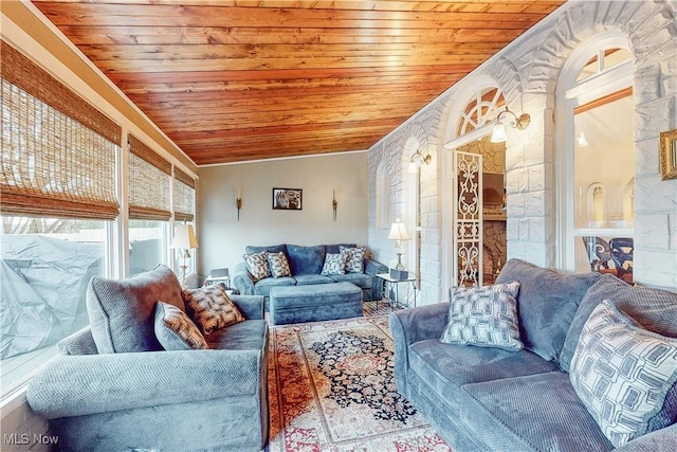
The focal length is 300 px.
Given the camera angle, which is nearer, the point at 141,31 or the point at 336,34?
the point at 141,31

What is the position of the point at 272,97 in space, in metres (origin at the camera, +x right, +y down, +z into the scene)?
(-0.64, -1.25, 2.94)

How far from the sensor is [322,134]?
4438 mm

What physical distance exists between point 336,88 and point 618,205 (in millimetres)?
2412

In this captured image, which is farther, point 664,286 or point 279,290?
point 279,290

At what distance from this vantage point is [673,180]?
5.05 ft

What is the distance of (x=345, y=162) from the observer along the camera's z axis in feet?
19.0

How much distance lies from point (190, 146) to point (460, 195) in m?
3.56

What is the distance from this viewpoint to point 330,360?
272 centimetres

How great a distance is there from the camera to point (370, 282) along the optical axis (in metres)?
4.73

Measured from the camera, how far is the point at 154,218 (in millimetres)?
3195

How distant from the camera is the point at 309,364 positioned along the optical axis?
8.70 feet

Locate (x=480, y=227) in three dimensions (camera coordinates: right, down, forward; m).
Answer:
(1.70, 0.01, 3.62)

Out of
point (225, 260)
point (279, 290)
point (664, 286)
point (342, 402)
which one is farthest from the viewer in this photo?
point (225, 260)

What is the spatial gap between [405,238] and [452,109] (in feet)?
5.41

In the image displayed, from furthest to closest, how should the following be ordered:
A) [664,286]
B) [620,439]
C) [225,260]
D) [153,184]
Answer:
1. [225,260]
2. [153,184]
3. [664,286]
4. [620,439]

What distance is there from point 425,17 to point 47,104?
90.9 inches

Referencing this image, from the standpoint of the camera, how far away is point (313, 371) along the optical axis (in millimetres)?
2533

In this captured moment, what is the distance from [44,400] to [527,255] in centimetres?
310

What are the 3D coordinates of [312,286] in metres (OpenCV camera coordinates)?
(-0.35, 0.82, 4.12)

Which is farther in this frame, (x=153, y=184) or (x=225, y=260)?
(x=225, y=260)

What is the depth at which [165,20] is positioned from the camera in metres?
1.74

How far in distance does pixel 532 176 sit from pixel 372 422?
2128mm
